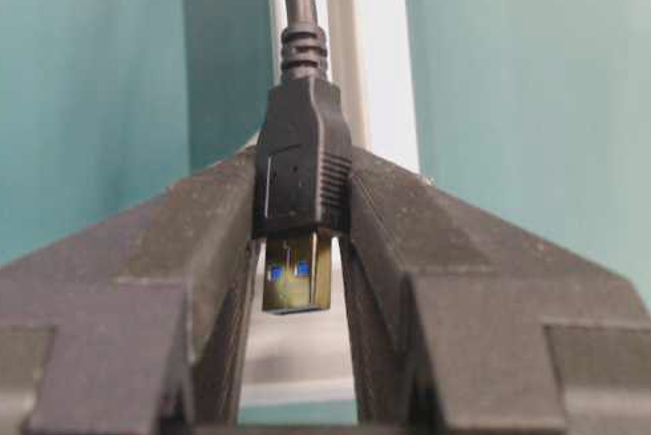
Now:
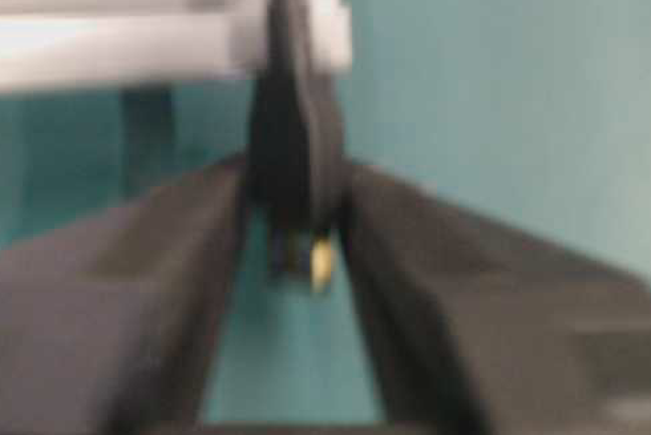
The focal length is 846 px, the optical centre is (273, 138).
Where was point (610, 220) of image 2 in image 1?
out of view
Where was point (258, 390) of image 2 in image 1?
out of view
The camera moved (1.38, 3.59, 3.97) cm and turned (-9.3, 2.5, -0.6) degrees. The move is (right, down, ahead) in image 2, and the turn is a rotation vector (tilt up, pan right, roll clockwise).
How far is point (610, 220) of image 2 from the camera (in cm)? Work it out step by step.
Match in image 1: out of view, so can't triangulate
Estimated depth ≈ 18.3 cm
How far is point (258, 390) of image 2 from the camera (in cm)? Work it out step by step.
Match in image 1: out of view, so can't triangulate
Estimated depth ≈ 17.6 cm
